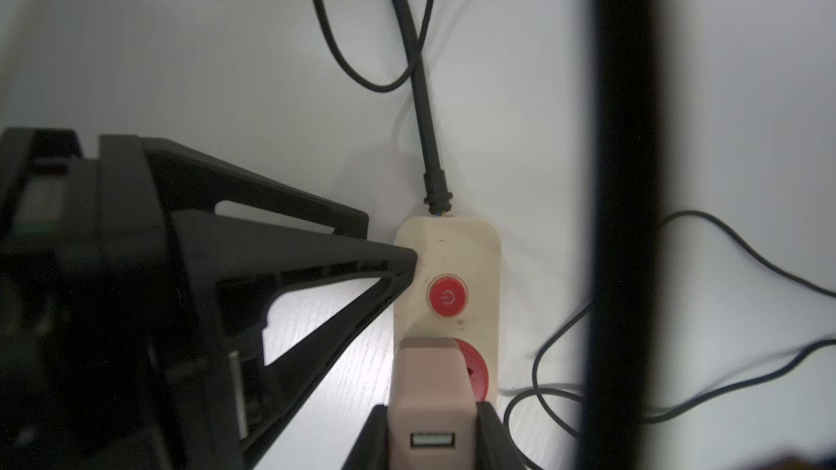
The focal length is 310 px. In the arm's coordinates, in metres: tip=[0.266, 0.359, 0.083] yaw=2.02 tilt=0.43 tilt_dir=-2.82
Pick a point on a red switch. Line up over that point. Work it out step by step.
Red switch: pixel (447, 295)
Where the gripper would land: (431, 422)
Gap right in the image ≈ 0.009 m
Gap up in the image ≈ 0.029 m
Image right, in the arm's axes = (cos(yaw), sin(yaw)) = (cos(2.02), sin(2.02)) = (-0.434, 0.901)
Image up, in the arm's axes = (-sin(yaw), cos(yaw)) = (-0.901, -0.434)
Move = gap right · image right + gap up · image up = 0.009 · (-0.434, 0.901) + 0.029 · (-0.901, -0.434) = (-0.030, -0.004) m
Goal = tip + move = (0.266, 0.359) + (-0.030, -0.004) = (0.236, 0.355) m
Length of the move = √((-0.030)² + (-0.004)²) = 0.030 m
Lined up before moving (within 0.02 m)? 0.030 ≥ 0.02, so no
